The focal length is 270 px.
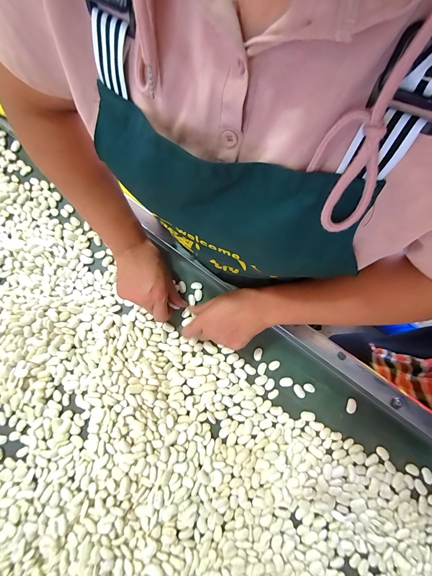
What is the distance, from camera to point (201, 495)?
0.40 meters

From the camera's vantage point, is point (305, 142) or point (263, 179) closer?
point (305, 142)

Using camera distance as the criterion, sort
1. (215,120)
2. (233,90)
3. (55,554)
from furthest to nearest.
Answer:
(55,554) > (215,120) > (233,90)

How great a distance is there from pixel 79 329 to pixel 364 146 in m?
0.46

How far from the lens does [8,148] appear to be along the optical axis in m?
0.53

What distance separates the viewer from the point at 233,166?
0.18 metres

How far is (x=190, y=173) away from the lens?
19.8 centimetres

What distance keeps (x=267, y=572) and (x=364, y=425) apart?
248 mm

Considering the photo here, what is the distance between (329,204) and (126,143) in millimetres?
172

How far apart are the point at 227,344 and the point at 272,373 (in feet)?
0.35

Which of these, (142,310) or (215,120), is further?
(142,310)

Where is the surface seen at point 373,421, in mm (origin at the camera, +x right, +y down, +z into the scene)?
(248, 210, 419)

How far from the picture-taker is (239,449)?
1.348 feet

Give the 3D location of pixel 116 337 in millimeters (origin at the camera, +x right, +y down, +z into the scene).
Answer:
(-167, 83, 444)

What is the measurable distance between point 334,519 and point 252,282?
0.37 metres

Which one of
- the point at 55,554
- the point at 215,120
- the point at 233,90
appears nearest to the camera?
the point at 233,90

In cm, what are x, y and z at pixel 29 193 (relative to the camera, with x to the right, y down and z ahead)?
(-35.4, -18.0, 50.6)

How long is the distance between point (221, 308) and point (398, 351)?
474 millimetres

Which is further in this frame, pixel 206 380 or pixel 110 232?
pixel 206 380

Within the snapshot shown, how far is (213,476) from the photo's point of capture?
1.306 ft

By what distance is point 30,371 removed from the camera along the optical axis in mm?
427

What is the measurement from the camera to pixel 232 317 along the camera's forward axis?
377 mm

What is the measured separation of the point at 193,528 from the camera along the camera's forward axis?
1.288ft
